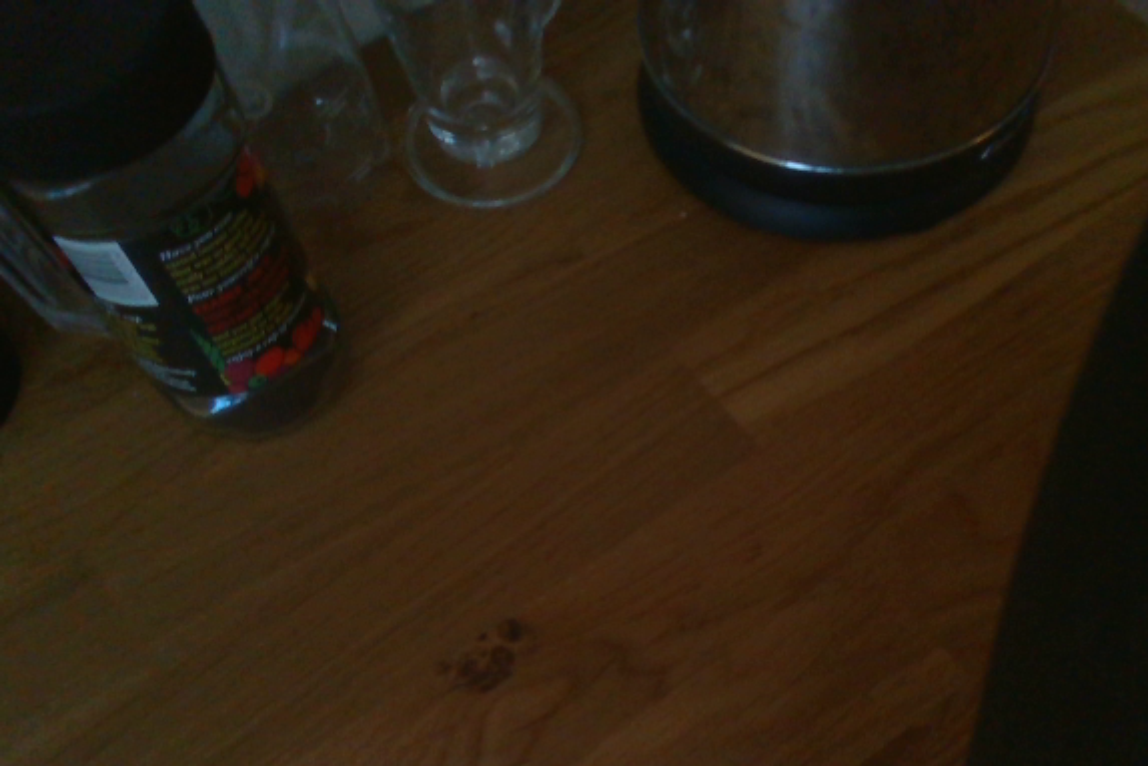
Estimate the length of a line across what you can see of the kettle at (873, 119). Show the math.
True size ≈ 14.9 cm
Edge pixels: (642, 119), (1032, 119)
Size in the image = 1032 − 642 = 390 px
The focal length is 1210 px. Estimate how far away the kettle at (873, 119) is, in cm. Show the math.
Distance from the camera = focal length × true size ÷ size in the image = 1210 × 14.9 ÷ 390 = 46.2 cm
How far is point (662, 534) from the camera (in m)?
0.41
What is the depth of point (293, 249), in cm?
37.5
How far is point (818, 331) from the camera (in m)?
0.45
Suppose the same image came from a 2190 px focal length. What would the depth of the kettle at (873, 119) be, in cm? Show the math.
Distance from the camera = focal length × true size ÷ size in the image = 2190 × 14.9 ÷ 390 = 83.7 cm
